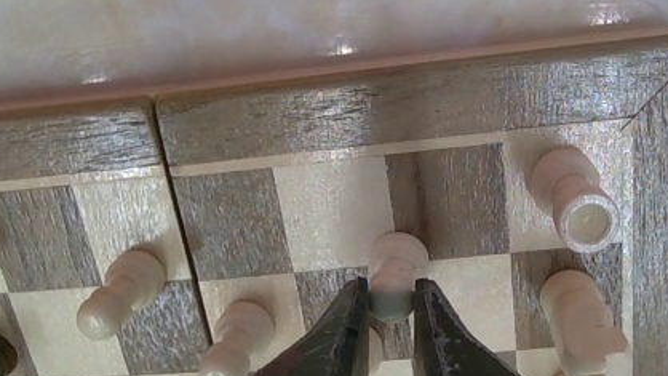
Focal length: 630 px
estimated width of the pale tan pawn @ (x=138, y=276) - 1 cm
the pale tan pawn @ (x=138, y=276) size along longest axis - 3 cm
